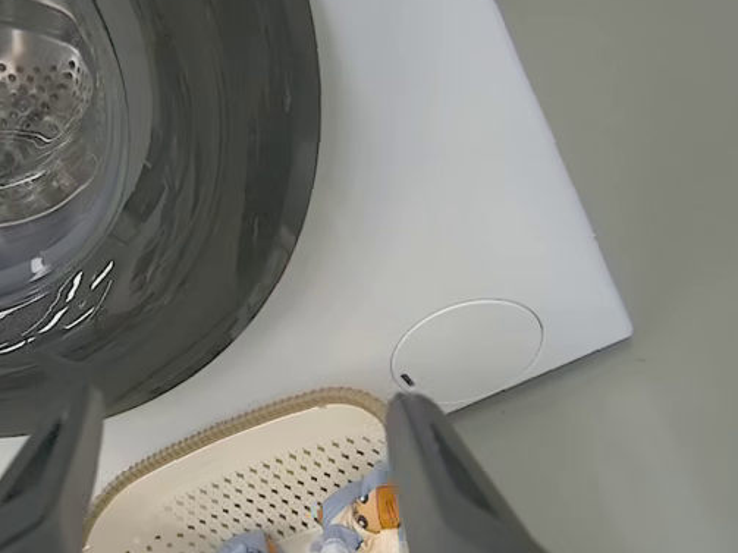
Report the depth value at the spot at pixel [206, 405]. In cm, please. 52.9 cm
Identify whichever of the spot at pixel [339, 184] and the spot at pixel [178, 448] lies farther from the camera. the spot at pixel [178, 448]
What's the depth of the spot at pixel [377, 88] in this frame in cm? 39.0 cm
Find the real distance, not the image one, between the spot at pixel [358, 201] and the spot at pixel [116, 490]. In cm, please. 29.8 cm
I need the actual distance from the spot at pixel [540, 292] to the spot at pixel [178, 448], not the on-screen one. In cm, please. 28.2 cm
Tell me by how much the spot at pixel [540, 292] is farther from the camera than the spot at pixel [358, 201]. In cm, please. 7.6 cm
